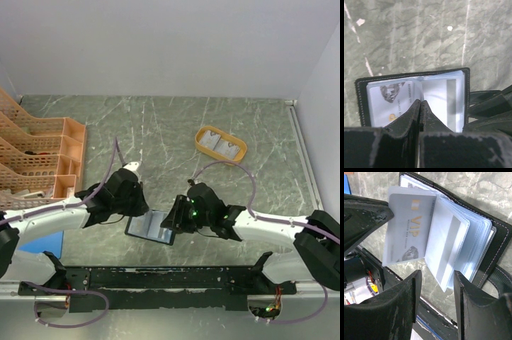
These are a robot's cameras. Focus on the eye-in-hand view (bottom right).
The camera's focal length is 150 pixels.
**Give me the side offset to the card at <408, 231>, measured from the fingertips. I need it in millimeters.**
33 mm to the left, roughly.

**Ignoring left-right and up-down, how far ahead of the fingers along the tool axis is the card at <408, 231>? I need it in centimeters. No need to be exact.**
5 cm along the approach axis.

